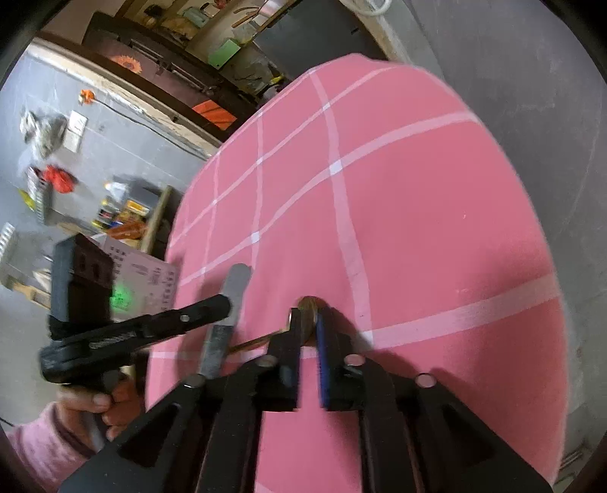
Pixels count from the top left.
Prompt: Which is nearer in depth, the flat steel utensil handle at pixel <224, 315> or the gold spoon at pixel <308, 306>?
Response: gold spoon

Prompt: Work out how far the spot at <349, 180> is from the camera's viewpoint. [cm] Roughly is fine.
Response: 13

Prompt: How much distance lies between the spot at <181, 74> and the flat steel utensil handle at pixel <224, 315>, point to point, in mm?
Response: 1588

